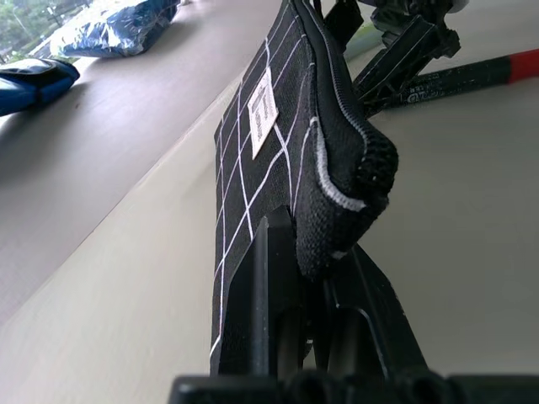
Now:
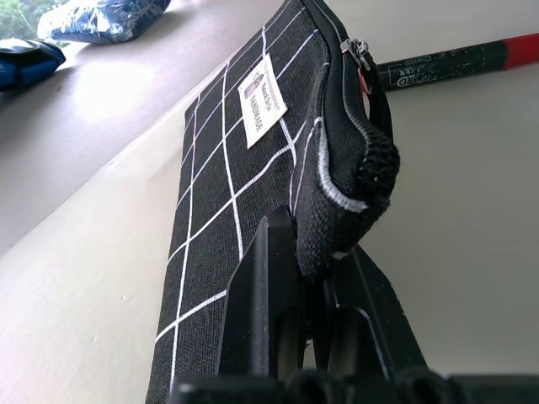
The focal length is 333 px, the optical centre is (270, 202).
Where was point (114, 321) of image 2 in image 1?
[167, 334]
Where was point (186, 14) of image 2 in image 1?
[193, 25]
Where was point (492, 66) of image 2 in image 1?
[496, 81]
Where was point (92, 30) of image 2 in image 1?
[103, 46]
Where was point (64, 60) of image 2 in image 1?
[78, 76]
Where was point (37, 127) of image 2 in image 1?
[62, 146]
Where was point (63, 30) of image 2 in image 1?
[75, 46]
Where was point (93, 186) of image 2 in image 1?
[127, 205]
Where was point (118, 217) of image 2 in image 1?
[155, 236]
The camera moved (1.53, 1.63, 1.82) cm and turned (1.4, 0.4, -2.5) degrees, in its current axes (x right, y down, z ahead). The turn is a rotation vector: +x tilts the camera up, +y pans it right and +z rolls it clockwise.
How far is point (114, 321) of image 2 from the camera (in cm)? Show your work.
Match in image 1: (167, 334)
Lens distortion: small
Corrected for the turn = (167, 334) rotated by (-1.4, -0.4, 2.5) degrees = (157, 339)
Shift in x = 157 − 114 = 43 px
Pixels from centre = 157 − 270 = -113 px
Depth = (focal length × move right − pixels from centre × move ahead) ÷ shift = (333 × 1.53 − (-113) × 1.82) ÷ 43 = (509.49 − (-205.66)) ÷ 43 = 715.15 ÷ 43 = 16.6 cm
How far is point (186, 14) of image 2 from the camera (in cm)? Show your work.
Match in image 1: (193, 25)
Lens distortion: small
Corrected for the turn = (193, 25) rotated by (-1.4, -0.4, 2.5) degrees = (199, 32)
Shift in y = 32 − 14 = 18 px
Pixels from centre = 32 − 202 = -170 px
Depth = (focal length × move down − pixels from centre × move ahead) ÷ shift = (333 × 1.63 − (-170) × 1.82) ÷ 18 = (542.79 − (-309.4)) ÷ 18 = 852.19 ÷ 18 = 47.3 cm
